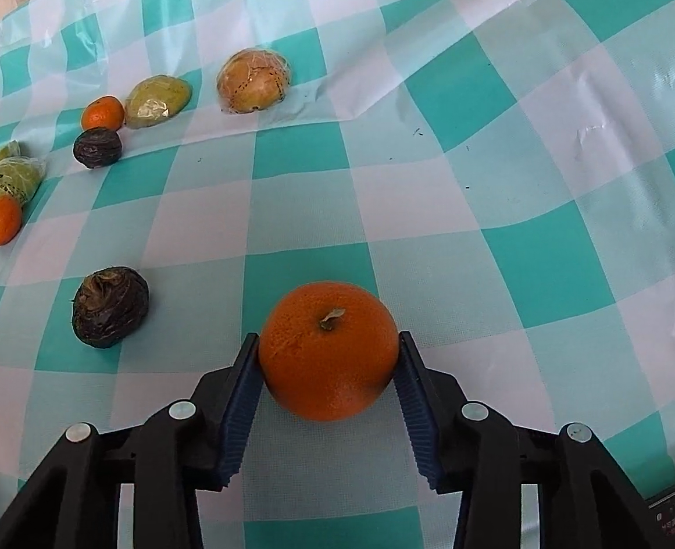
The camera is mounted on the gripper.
Determine the distance from the counter @ (x=586, y=114) to the large orange @ (x=328, y=359). Use millimetres. 156 mm
Need depth of the large orange @ (x=328, y=359) from the camera. Use millimetres. 95 mm
distance from camera to the spot at pixel (x=160, y=348)? Use millimetres. 135 mm
I need the actual distance from the spot at pixel (x=450, y=221) to the spot at pixel (x=527, y=303), not the on-screen one. Use millimetres. 56 mm
Estimate the distance between the camera and the counter @ (x=586, y=114). Use millimetres. 125 mm
